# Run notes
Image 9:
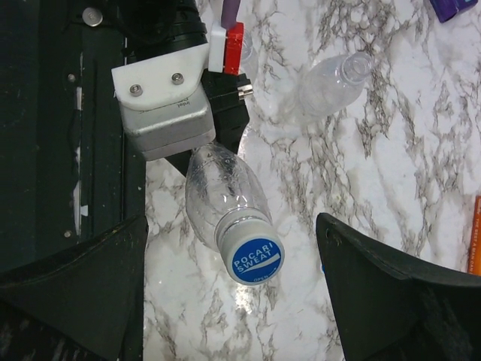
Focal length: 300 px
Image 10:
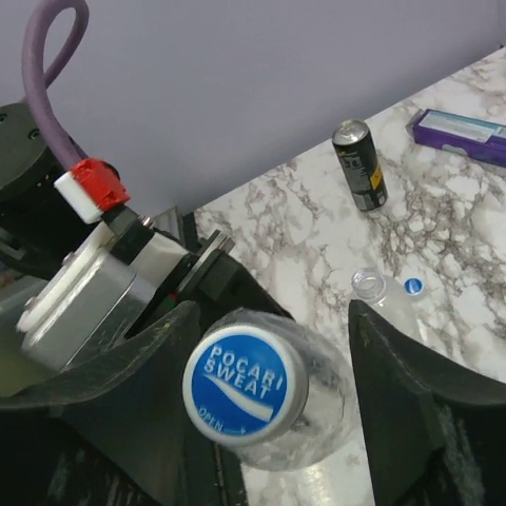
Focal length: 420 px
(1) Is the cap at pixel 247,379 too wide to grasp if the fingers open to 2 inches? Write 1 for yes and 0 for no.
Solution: 0
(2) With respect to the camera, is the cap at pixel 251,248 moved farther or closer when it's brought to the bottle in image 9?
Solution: farther
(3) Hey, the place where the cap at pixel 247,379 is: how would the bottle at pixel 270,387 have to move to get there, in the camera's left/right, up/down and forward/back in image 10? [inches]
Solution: left: 0.2 / up: 0.1 / forward: 0.0
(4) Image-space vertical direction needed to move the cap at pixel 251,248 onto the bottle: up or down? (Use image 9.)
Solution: up
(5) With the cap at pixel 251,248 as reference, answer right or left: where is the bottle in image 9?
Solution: right
